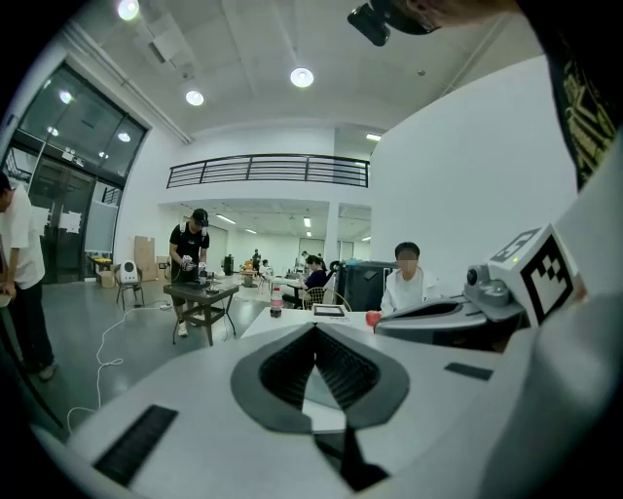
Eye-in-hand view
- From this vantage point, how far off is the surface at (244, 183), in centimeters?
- 319.3 centimeters.
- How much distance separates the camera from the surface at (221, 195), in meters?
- 3.188 meters.
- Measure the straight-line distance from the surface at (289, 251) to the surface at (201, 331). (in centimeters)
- 470.5 centimeters.
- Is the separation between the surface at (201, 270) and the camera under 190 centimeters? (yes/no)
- Yes.
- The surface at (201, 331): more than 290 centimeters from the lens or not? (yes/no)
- No.
